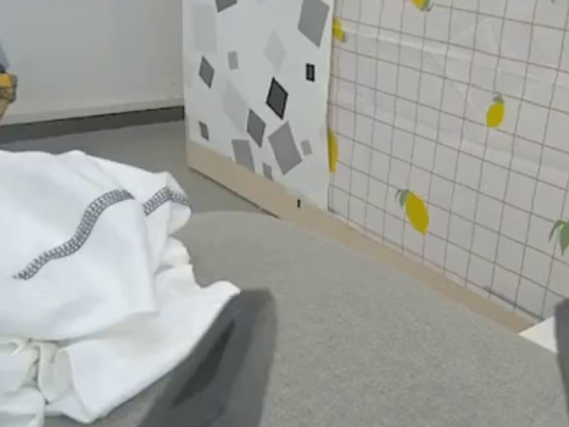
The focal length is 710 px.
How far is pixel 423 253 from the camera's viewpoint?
3.866ft

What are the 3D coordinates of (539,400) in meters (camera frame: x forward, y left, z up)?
(0.367, -0.139, -0.103)

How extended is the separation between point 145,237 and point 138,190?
48 mm

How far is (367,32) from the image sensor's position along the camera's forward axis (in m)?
1.179

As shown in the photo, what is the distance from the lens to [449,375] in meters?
0.386

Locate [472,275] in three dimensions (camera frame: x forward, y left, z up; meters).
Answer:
(1.098, -0.301, -0.100)

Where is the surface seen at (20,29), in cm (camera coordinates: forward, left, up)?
(184.4, 63.1, 44.5)

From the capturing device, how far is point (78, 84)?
196.9 cm

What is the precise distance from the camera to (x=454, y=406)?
1.176 ft

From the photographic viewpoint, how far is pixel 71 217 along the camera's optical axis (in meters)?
0.392

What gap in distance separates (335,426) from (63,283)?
151 mm

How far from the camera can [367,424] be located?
34.1cm

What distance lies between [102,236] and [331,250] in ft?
0.716

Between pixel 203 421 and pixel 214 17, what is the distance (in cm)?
151.6

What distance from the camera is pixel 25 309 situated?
351 millimetres

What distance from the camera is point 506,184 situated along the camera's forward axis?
3.291 ft
